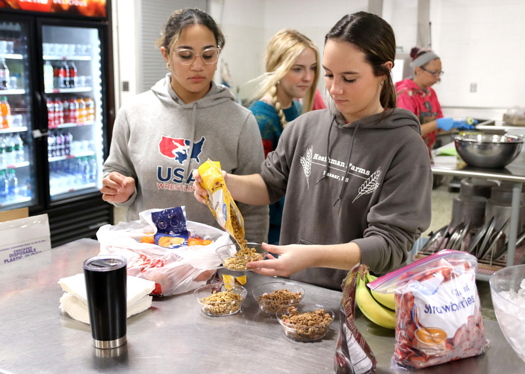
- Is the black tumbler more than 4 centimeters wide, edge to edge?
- Yes
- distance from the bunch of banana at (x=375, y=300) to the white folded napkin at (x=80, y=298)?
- ~68 centimeters
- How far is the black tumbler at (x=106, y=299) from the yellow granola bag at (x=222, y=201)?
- ~42 centimeters
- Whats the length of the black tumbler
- ~20 centimeters
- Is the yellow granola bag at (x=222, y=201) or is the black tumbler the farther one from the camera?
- The yellow granola bag
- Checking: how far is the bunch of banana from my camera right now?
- ~177 centimeters
